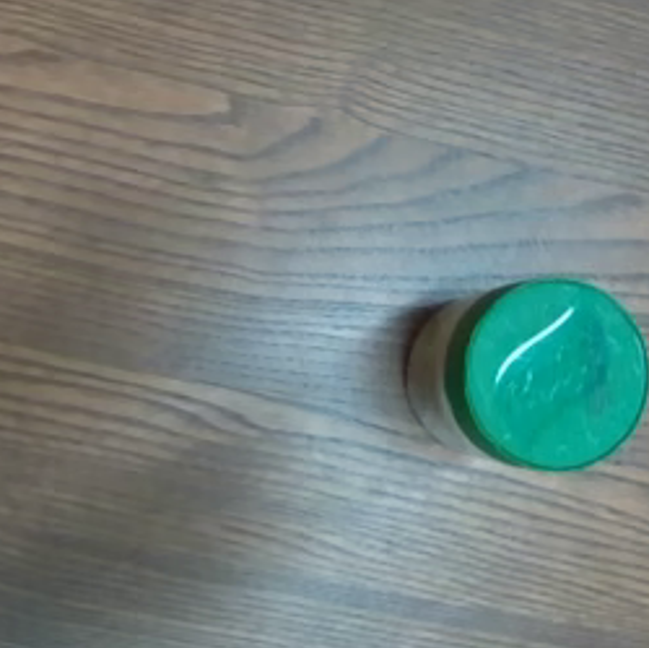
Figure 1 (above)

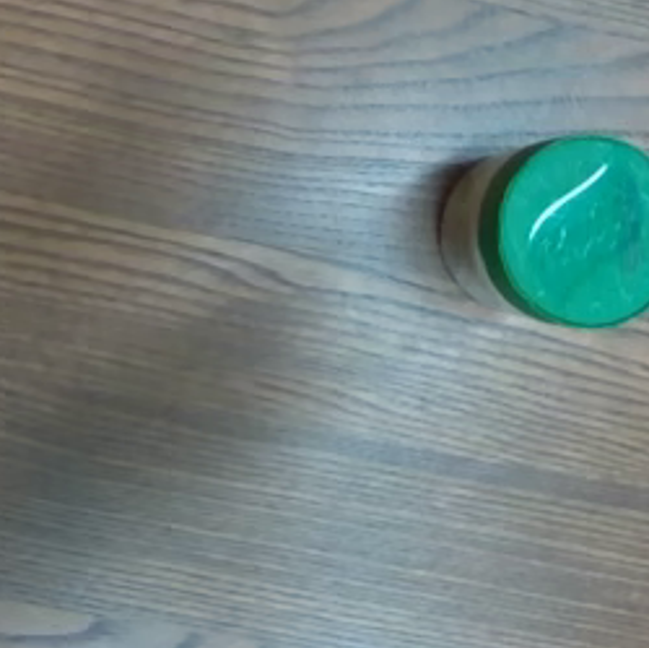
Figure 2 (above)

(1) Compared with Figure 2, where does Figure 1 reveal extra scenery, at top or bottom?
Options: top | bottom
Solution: top
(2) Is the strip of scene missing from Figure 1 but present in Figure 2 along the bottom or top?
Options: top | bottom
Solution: bottom
